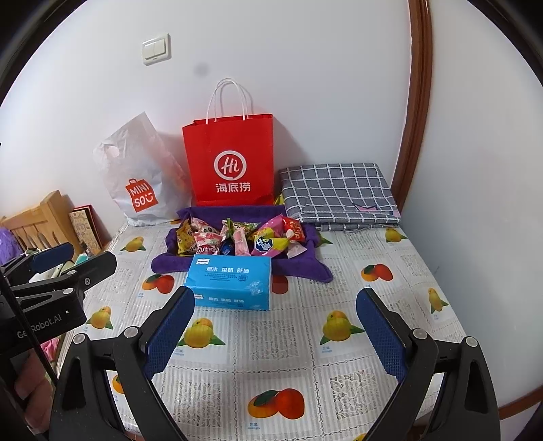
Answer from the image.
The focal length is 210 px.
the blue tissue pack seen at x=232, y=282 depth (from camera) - 34.0 cm
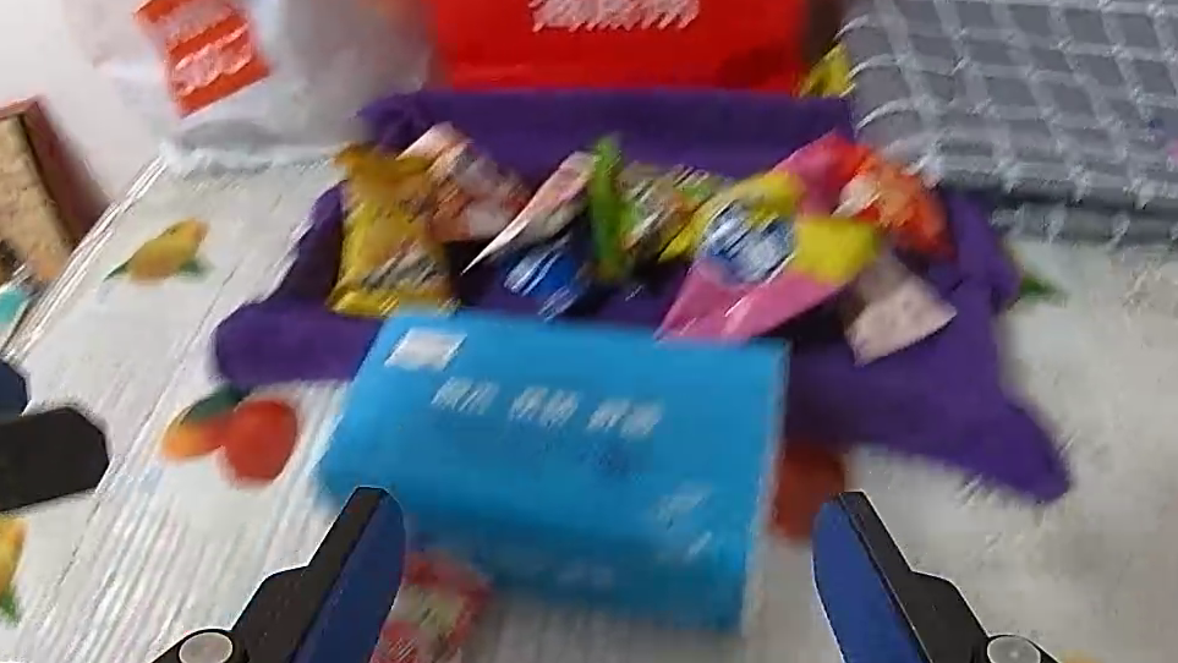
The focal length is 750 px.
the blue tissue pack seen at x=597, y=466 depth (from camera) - 23.5 cm
